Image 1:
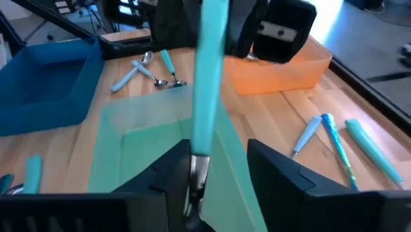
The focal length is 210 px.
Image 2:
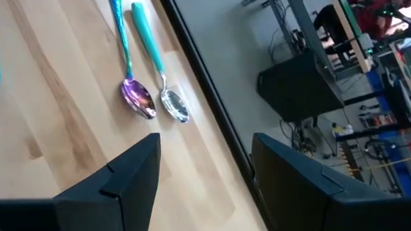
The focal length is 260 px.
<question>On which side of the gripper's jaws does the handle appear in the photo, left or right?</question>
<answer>left</answer>
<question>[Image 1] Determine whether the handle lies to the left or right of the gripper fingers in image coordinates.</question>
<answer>right</answer>
